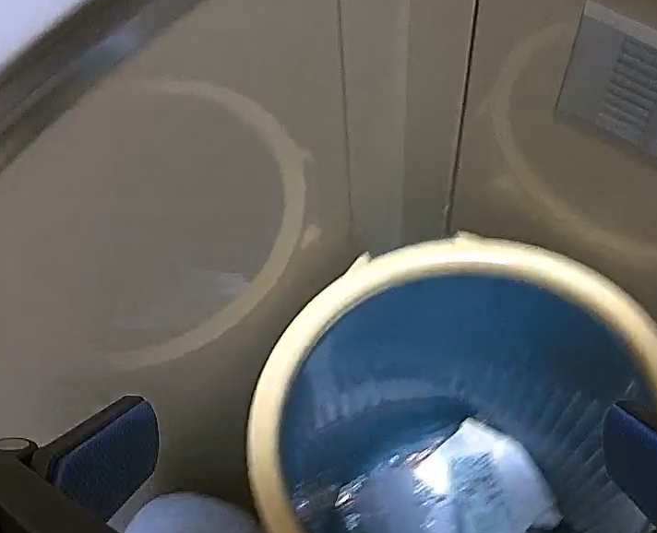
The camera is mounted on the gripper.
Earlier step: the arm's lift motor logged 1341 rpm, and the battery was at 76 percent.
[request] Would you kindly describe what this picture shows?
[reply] A round, open container with some crumpled wrappers or packaging inside stands in front of shiny panels, with the two dark-padded fingers of a gripper at the lower edges.
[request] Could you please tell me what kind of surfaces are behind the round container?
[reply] Behind it are smooth, glossy panels that show faint reflections.
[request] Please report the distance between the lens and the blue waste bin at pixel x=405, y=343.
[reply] approx. 0.565 m
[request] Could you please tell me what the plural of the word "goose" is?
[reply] The plural of "goose" is "geese".
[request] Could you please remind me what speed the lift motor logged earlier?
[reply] The lift motor logged 1341 rpm.
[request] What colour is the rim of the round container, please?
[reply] Pale yellow or cream
